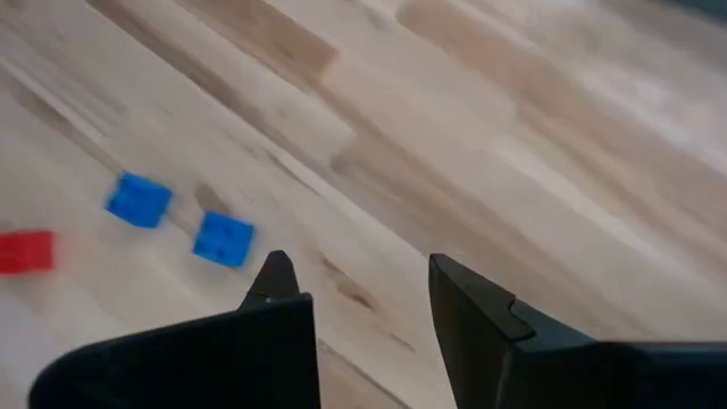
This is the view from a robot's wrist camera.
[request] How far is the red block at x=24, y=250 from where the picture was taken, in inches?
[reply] 10.7 inches
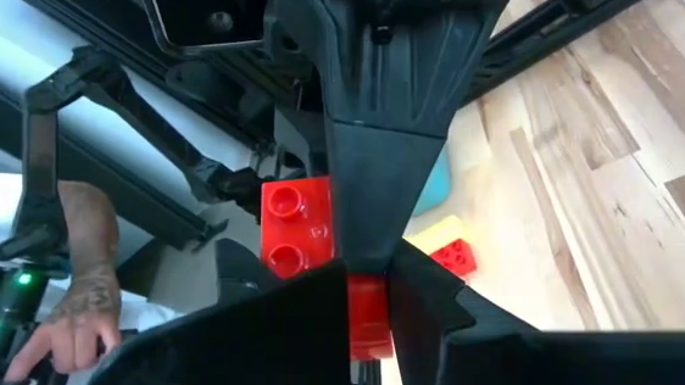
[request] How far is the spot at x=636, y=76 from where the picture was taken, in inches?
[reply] 15.2 inches
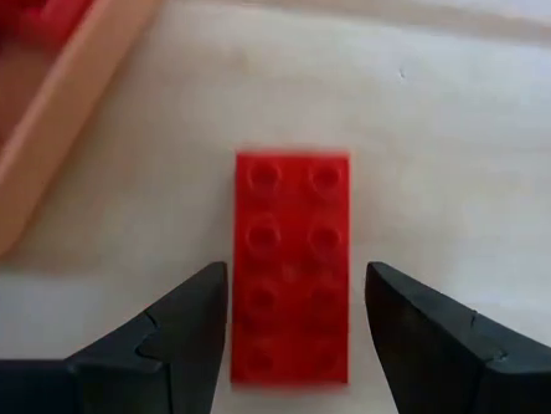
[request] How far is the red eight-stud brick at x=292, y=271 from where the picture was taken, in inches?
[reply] 4.5 inches
